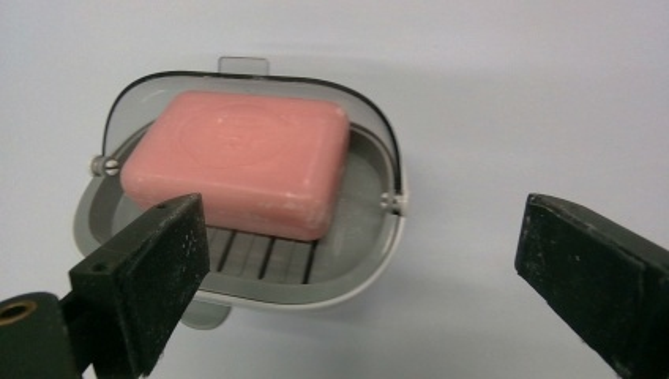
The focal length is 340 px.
Tell me which of pixel (259, 228) and pixel (145, 71) is more distant from the lens. Reply in plain English.
Pixel (145, 71), by depth.

I'd like to know which is nearer the camera: pixel (49, 30) or the grey soap dish at (371, 261). Reply in plain English.
I'd say the grey soap dish at (371, 261).

How far away does pixel (411, 130) sit from the point where this was shot? Reply in plain English.
Depth: 17.6cm.

Need depth of pixel (573, 130) from the camera. Reply in plain English.
16.1cm from the camera.

Say the depth of pixel (336, 341). Reply in plain English.
Maybe 16.6cm.

